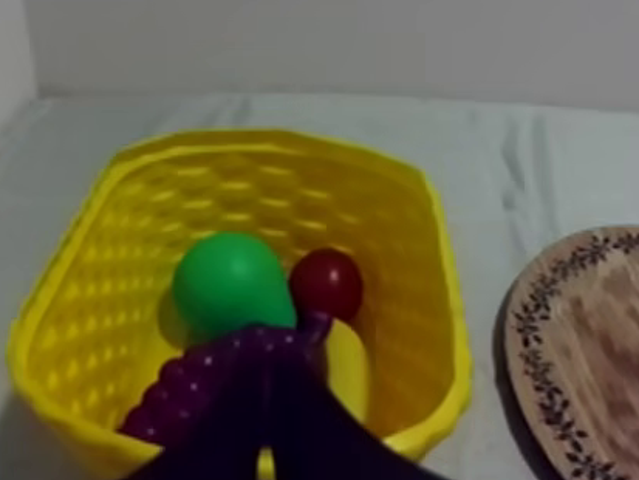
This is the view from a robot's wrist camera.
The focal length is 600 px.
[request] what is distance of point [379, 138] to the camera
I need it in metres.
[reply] approx. 0.610m
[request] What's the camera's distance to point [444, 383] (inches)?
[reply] approx. 8.9in
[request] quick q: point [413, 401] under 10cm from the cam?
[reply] no
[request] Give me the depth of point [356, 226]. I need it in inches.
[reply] approx. 14.8in
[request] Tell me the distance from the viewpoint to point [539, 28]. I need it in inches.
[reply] approx. 25.4in
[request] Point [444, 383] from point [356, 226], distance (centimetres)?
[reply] approx. 16.6cm
